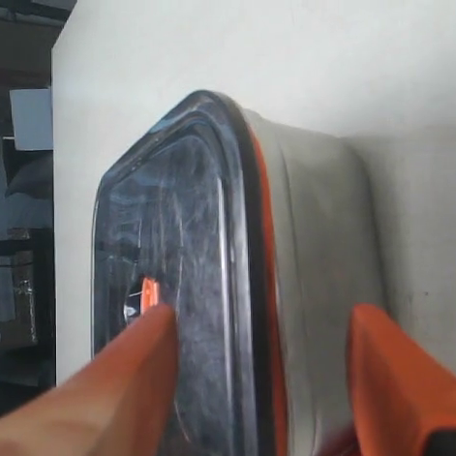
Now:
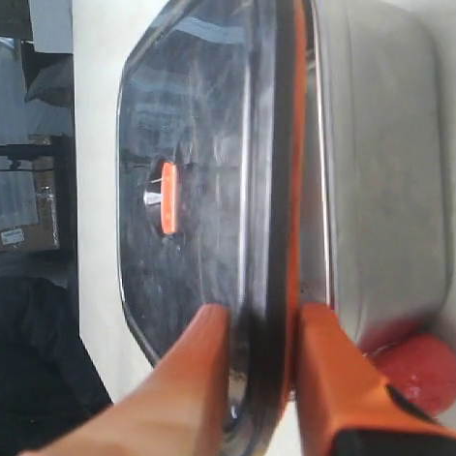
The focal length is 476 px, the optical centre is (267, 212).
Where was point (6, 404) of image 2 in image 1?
out of view
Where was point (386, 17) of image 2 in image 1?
[319, 150]
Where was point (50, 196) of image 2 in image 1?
[29, 289]
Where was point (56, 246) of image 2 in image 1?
[34, 342]
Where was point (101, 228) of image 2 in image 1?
[78, 327]
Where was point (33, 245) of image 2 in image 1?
[9, 342]
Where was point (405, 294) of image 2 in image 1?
hidden
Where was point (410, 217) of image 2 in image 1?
hidden
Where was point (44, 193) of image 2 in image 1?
[22, 287]
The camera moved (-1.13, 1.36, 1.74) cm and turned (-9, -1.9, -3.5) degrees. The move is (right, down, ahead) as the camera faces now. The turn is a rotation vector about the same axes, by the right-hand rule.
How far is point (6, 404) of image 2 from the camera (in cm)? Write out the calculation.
Same point in image 1: out of view, so can't triangulate
Depth by eye ≈ 97.4 cm
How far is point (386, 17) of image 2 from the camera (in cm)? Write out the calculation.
Same point in image 1: (319, 150)
Lens distortion: small
Without the rotation = (319, 150) rotated by (9, 1.9, 3.5) degrees = (343, 75)
Shift in y = 75 − 17 = 58 px
Pixels from centre = 75 − 212 = -137 px
Depth = (focal length × move down − pixels from centre × move ahead) / shift = (476 × 1.36 − (-137) × 1.74) / 58 = (647.36 − (-238.38)) / 58 = 885.74 / 58 = 15.3 cm
